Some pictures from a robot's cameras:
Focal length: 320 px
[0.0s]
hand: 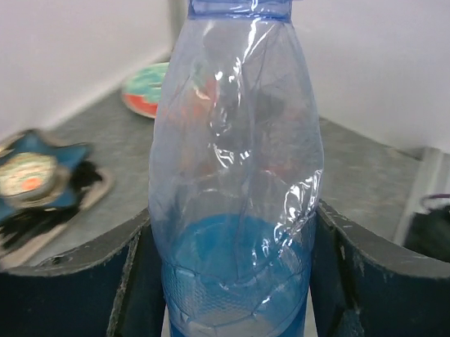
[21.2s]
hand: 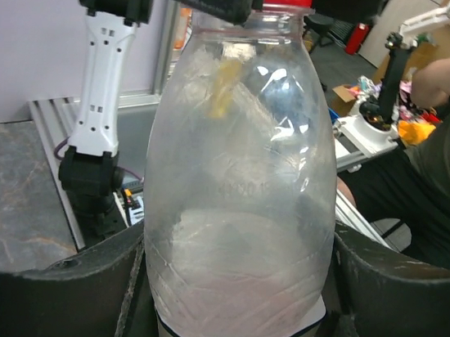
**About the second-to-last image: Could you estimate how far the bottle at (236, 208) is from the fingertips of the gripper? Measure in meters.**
roughly 0.059 m

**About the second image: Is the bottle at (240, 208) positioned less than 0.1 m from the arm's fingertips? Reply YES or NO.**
YES

